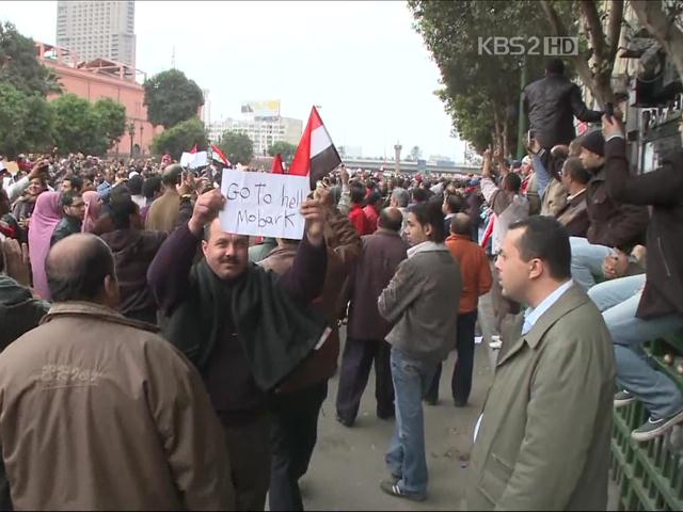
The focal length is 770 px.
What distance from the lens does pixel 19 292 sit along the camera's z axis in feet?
10.7

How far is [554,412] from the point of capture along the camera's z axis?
97.5 inches

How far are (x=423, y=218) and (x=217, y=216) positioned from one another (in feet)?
7.56

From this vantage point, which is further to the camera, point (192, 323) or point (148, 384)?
point (192, 323)

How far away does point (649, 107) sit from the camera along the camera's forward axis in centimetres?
2025

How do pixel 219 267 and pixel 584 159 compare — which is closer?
pixel 219 267

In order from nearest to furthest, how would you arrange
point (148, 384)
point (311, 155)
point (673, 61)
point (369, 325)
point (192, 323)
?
point (148, 384) < point (192, 323) < point (311, 155) < point (369, 325) < point (673, 61)

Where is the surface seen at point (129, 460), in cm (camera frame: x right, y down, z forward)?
(-67, 64, 240)

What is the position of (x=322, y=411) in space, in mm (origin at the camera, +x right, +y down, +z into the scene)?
(-168, 1384, 6884)

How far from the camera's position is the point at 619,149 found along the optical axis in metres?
3.76

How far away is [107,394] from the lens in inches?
93.4

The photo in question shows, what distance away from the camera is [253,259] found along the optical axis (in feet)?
19.4

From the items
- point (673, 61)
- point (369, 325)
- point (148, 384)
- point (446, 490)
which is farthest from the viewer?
point (673, 61)

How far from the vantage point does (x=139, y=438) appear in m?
2.40

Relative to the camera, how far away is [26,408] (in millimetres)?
2412

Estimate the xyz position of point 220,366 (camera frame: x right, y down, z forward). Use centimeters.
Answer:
(-54, 49, 342)

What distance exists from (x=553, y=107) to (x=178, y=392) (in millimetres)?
5347

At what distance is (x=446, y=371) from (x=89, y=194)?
4.25 meters

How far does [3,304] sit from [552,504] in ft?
7.44

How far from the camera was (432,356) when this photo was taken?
17.1ft

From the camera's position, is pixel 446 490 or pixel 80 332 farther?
pixel 446 490

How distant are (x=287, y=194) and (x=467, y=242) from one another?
4.09m

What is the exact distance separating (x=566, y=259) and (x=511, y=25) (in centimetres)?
1487
